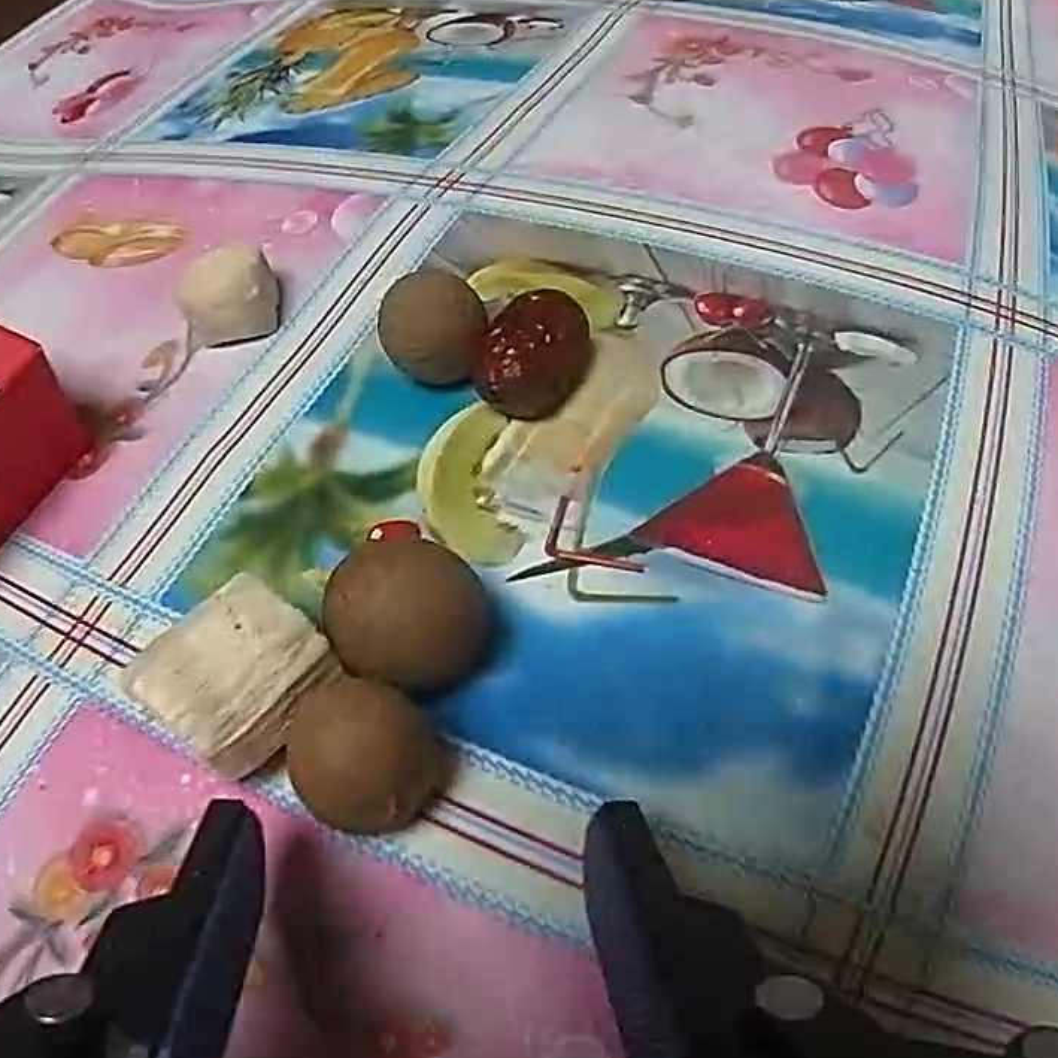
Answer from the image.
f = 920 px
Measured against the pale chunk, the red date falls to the right in the image.
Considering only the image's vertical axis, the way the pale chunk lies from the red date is down.
